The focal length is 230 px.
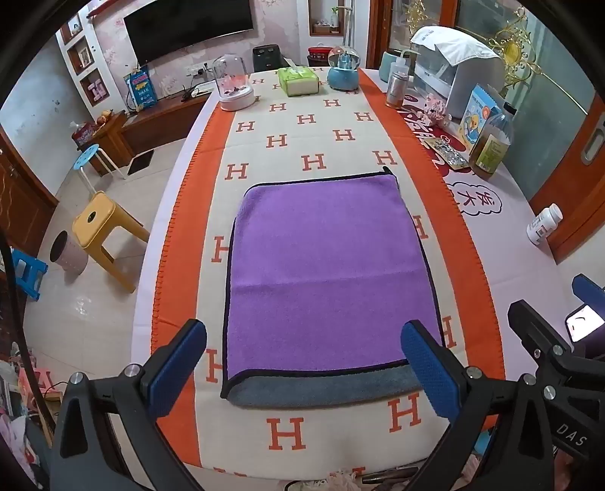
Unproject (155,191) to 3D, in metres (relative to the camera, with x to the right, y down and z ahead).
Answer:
(-1.114, -0.494, 1.477)

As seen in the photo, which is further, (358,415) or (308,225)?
(308,225)

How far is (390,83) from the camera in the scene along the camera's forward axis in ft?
1.57

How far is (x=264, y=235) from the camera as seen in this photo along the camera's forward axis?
1.127 feet

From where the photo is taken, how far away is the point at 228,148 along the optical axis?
0.46 meters

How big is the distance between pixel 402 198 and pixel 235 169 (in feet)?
1.05

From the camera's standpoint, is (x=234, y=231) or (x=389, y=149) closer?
(x=234, y=231)

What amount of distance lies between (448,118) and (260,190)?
53.2 cm

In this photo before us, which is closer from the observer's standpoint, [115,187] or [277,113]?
[277,113]

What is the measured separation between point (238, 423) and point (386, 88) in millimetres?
949

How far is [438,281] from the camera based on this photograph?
302 millimetres

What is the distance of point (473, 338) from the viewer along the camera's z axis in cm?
25.7

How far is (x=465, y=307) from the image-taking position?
0.28 m

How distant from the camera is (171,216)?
0.38m

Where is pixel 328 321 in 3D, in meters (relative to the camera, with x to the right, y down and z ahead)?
(0.033, 0.083, 0.284)

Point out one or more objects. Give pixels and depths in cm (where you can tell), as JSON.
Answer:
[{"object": "green tissue box", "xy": [299, 81], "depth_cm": 52.7}, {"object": "purple towel", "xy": [325, 272], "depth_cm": 31.4}, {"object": "blue snow globe", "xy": [342, 74], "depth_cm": 53.5}, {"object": "glass dome", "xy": [233, 85]}]

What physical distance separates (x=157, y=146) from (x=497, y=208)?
249.9cm

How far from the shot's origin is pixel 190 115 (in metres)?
1.56
